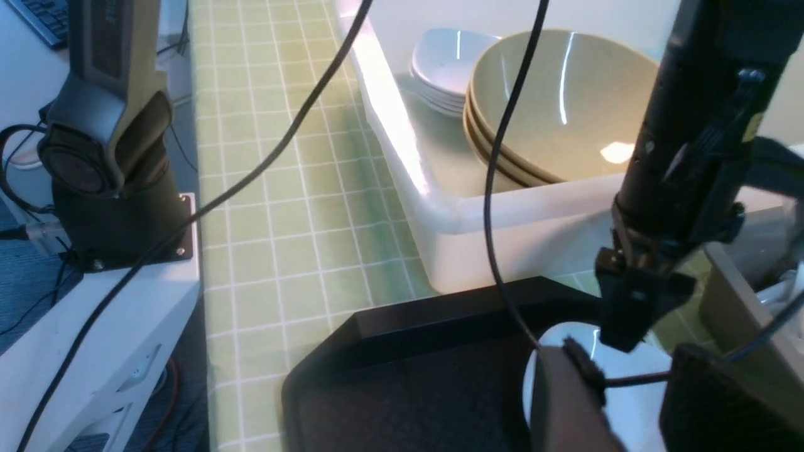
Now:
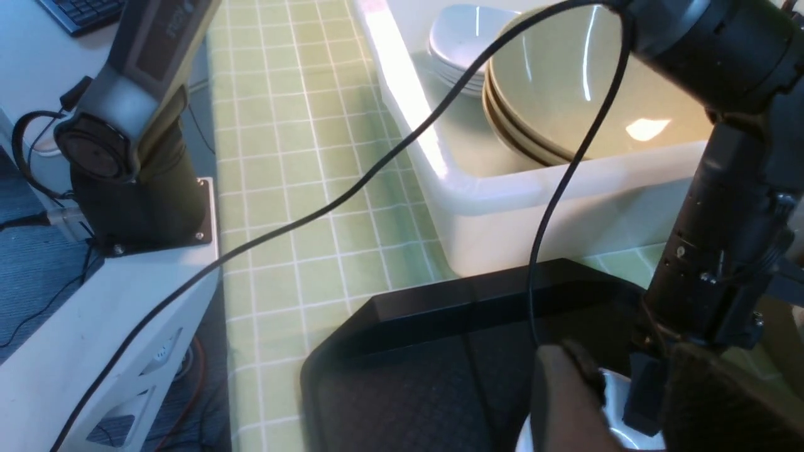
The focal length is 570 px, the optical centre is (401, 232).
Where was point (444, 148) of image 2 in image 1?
[426, 167]
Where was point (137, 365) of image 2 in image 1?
[114, 382]
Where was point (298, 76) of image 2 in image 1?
[281, 95]
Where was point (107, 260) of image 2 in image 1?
[86, 275]
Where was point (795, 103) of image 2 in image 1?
moved
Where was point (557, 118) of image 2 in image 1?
[535, 141]
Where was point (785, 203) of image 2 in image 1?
moved
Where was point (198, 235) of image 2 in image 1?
[179, 250]
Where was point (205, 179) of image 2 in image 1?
[186, 195]
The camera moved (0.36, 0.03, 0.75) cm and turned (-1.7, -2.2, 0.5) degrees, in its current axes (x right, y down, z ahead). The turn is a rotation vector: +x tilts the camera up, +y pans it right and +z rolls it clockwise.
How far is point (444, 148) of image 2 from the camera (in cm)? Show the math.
Same point in image 1: (426, 167)
Lens distortion: small
Corrected for the turn = (426, 167) rotated by (1.7, 2.2, -0.5) degrees = (447, 149)
Shift in x = 447 − 444 = 3 px, too small to triangulate
Depth by eye ≈ 41.1 cm
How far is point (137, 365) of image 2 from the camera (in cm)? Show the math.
Same point in image 1: (114, 382)
Lens distortion: small
Corrected for the turn = (114, 382) rotated by (1.7, 2.2, -0.5) degrees = (144, 364)
Shift in x = 144 − 137 = 7 px, too small to triangulate
Depth by eye ≈ 52.8 cm
